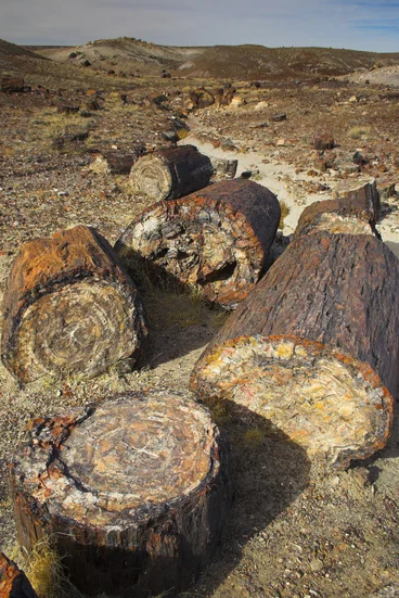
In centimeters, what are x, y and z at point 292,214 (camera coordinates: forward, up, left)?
(918, 157, -173)

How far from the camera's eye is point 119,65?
4395 cm

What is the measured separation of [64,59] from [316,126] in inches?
1586

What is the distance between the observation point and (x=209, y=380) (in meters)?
3.75

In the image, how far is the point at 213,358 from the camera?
3.66 m

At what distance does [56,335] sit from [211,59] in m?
46.2

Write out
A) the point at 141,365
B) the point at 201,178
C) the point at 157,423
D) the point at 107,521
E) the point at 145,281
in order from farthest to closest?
the point at 201,178 → the point at 145,281 → the point at 141,365 → the point at 157,423 → the point at 107,521

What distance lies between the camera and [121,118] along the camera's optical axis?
665 inches

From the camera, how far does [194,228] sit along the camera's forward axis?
560 centimetres

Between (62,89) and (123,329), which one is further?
(62,89)

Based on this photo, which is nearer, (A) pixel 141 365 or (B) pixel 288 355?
(B) pixel 288 355

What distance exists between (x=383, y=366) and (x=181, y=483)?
1571 millimetres

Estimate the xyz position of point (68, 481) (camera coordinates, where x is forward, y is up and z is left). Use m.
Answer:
(2.65, -0.96, 0.69)

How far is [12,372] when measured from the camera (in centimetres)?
419

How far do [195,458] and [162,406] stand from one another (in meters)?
0.43

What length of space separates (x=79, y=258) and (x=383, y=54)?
6626cm

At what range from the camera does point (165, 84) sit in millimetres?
29865

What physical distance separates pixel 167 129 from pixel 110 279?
13035mm

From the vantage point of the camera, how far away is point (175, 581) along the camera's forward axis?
2720 millimetres

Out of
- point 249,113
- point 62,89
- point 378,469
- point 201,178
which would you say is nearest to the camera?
point 378,469

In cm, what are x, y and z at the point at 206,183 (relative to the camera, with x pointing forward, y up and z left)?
(974, 227, -14)

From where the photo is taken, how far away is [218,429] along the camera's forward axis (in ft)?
9.81

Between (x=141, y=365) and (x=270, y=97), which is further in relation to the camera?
(x=270, y=97)
